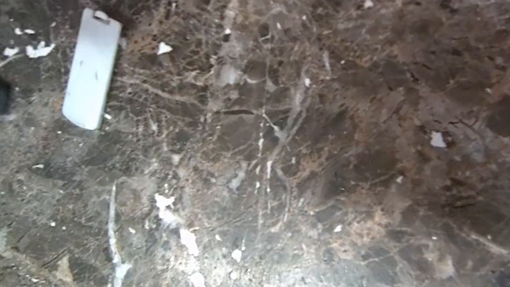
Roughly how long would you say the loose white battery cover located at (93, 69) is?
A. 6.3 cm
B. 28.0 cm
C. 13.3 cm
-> A.
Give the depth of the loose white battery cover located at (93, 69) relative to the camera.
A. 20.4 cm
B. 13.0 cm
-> A.
